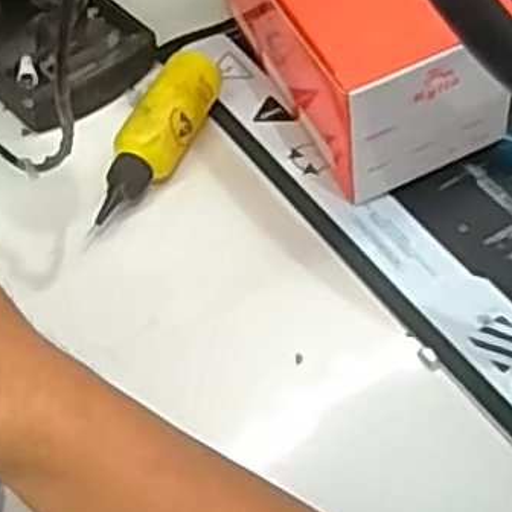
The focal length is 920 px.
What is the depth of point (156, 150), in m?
0.49
